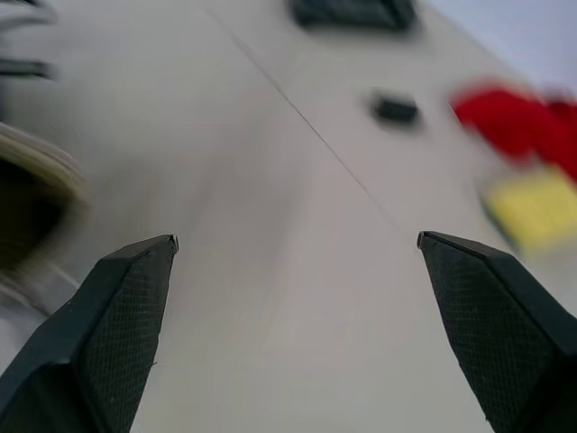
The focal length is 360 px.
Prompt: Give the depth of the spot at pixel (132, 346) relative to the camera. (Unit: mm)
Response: 71 mm

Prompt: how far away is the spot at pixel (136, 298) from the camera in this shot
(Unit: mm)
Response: 74 mm

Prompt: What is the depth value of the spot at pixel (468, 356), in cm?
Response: 7.9 cm

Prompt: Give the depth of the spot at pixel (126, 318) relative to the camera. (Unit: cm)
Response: 6.9 cm

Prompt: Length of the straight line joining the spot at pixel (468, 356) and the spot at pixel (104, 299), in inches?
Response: 3.0 in

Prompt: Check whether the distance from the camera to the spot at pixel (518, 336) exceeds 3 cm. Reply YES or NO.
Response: YES

